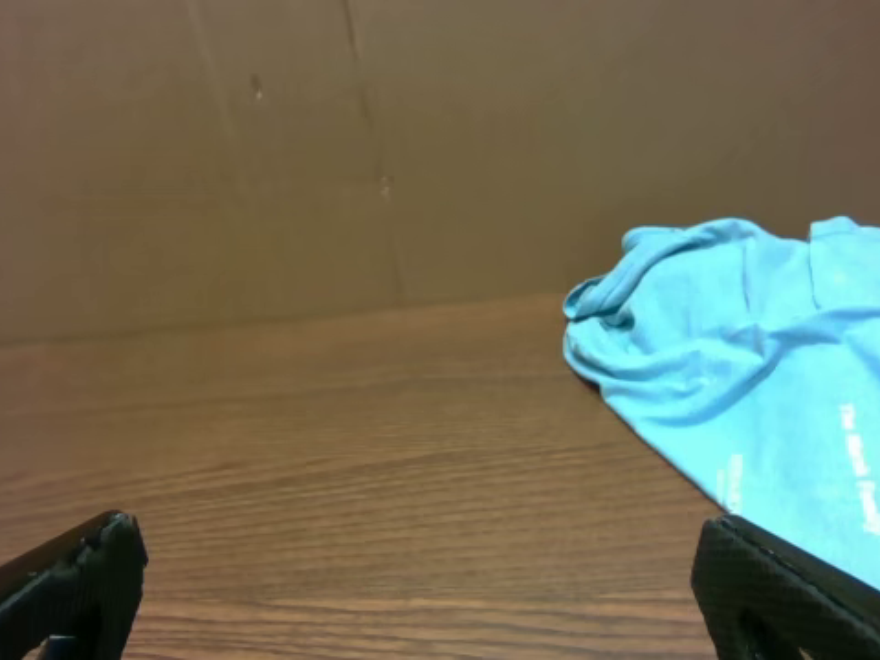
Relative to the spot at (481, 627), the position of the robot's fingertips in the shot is higher.
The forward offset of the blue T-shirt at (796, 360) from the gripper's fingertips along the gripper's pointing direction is 9.9 inches.
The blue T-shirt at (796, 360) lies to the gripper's right.
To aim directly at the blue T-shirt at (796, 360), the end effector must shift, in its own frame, down.
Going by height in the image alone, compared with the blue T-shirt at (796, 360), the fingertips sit lower.
